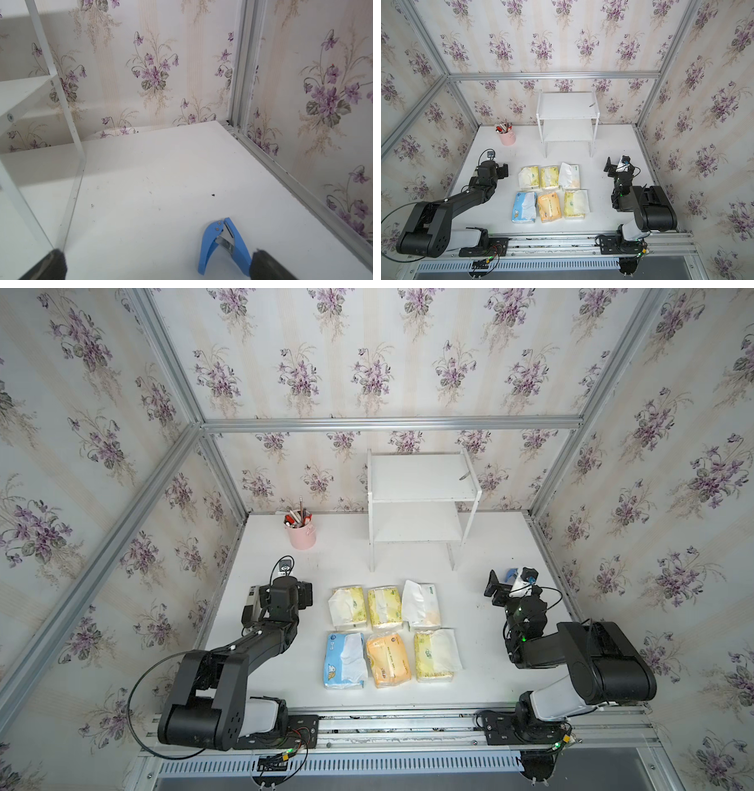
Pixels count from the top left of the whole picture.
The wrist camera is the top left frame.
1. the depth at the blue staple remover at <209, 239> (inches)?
8.6 in.
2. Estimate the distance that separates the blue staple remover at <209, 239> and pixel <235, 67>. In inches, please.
approx 17.3 in
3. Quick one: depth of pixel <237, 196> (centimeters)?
The depth is 30.3 cm.
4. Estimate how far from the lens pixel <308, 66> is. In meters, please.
Somewhere near 0.370 m.
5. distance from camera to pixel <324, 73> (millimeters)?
It's 346 mm away.
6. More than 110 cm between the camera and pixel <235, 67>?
No
